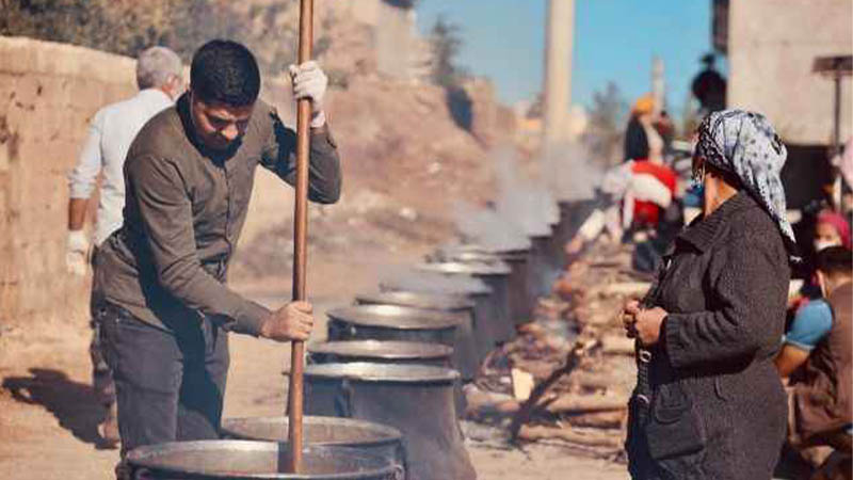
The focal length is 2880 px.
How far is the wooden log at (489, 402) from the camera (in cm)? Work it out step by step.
Edges: (466, 402), (519, 405)
True size ≈ 30.9 cm
Size in the image = √((519 - 466)² + (405 - 402)²) = 53 px
Distance from the camera = focal length · true size / size in the image = 2880 · 30.9 / 53 = 1679.1 cm
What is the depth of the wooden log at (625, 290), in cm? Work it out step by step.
Edges: (600, 289), (649, 289)
True size ≈ 33.4 cm
Size in the image = 649 - 600 = 49 px
Distance from the camera = focal length · true size / size in the image = 2880 · 33.4 / 49 = 1963.1 cm
